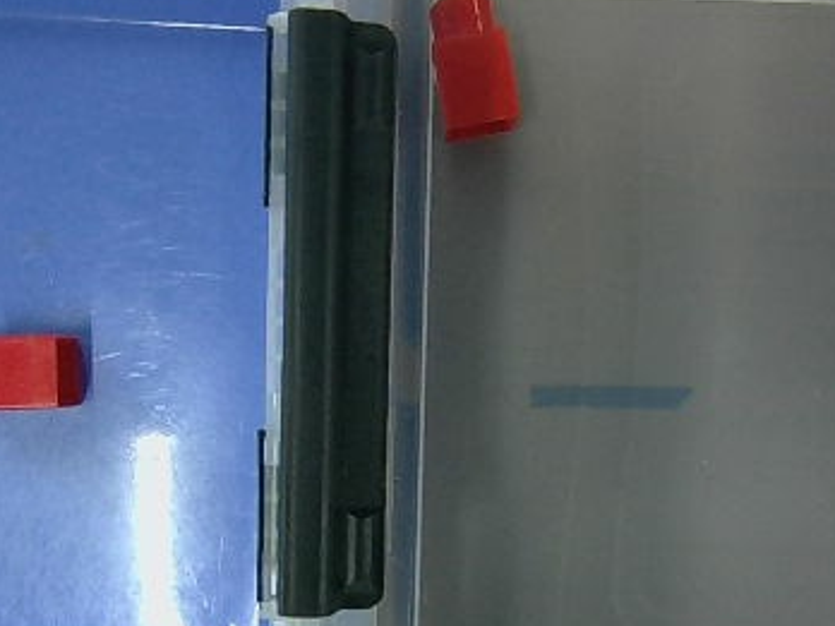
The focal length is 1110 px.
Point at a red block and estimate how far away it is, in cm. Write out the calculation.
Position in the image: (5, 372)
Opposite edges: (8, 336), (8, 408)
Apparent span = 408 − 336 = 72 px
Physical span ≈ 3.0 cm
Depth = focal length × physical span / apparent span = 1110 × 3.0 / 72 = 46.2 cm
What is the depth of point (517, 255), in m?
0.497
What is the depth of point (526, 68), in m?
0.492
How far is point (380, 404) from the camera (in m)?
0.335
